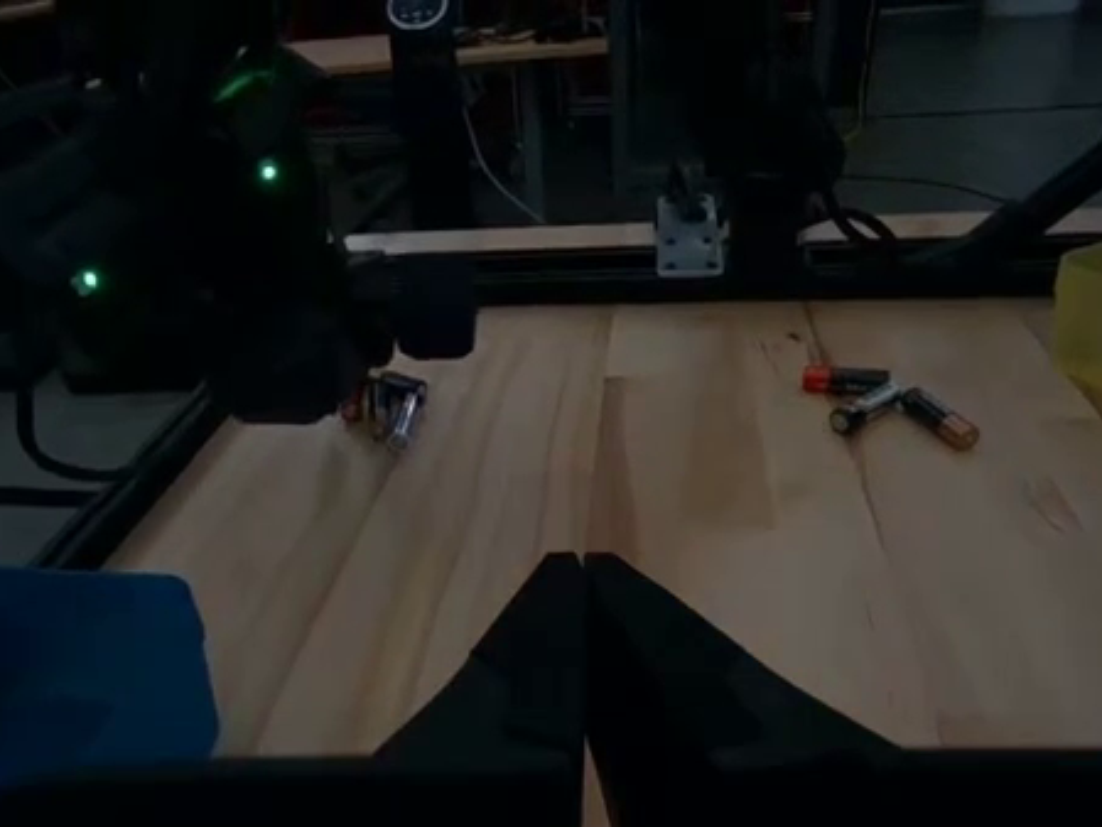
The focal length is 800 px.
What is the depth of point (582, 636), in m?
0.078
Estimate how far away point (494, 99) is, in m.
3.114
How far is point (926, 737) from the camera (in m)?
0.284
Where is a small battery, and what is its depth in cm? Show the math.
Location: (926, 408)
Edge pixels: (903, 394), (973, 443)
Size in the image = sqrt((973 - 903)^2 + (443 - 394)^2) = 85 px
Actual size: about 4.7 cm
Distance from the camera = focal length * actual size / size in the image = 800 * 4.7 / 85 = 44.2 cm
